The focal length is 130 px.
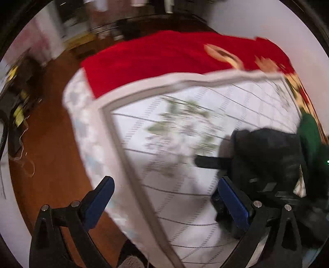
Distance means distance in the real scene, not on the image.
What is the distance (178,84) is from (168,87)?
0.075 ft

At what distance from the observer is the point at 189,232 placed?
7.14 inches

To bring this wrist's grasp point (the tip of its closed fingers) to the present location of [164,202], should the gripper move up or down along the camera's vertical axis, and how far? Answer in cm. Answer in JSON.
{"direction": "down", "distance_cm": 6.7}

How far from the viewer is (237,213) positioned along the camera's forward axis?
6.5 cm

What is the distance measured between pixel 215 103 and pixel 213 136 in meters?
0.073

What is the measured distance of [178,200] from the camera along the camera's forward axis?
0.638 feet

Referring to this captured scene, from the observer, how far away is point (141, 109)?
0.227 m

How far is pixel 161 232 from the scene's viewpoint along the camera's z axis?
178mm

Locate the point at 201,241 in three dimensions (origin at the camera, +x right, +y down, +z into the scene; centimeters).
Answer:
(7.5, 19.1, 17.6)

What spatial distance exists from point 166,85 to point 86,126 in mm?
180

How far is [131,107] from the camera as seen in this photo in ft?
0.740

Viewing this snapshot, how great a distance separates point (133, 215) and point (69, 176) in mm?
675

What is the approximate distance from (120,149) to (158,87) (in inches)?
5.51

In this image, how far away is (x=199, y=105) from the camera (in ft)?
0.771

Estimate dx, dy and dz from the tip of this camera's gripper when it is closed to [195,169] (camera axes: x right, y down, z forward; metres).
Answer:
(0.056, 0.014, 0.077)

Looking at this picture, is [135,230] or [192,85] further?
[192,85]

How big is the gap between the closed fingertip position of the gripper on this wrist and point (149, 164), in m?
0.078

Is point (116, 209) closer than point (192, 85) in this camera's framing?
Yes

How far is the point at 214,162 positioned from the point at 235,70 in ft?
0.913

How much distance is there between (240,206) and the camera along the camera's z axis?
63 mm

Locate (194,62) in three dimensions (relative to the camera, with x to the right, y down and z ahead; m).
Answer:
(0.079, -0.195, 0.262)

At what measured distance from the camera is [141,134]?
0.216 metres

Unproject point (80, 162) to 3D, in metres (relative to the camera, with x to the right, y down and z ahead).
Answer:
(-0.489, 0.128, 0.631)

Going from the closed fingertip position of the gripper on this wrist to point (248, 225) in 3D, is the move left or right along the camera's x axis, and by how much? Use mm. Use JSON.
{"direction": "right", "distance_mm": 50}
